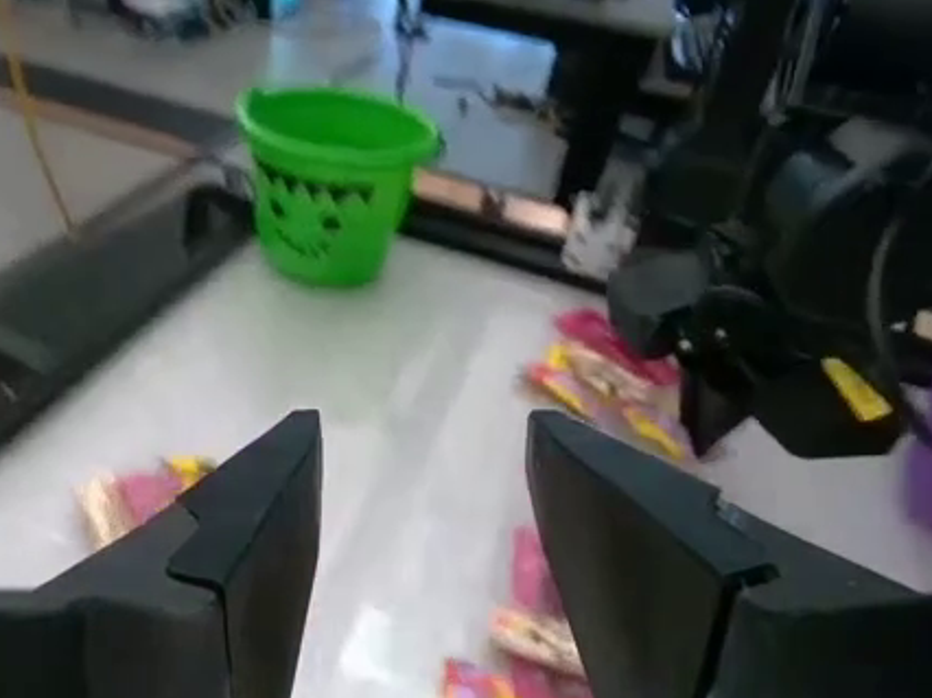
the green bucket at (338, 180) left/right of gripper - Left
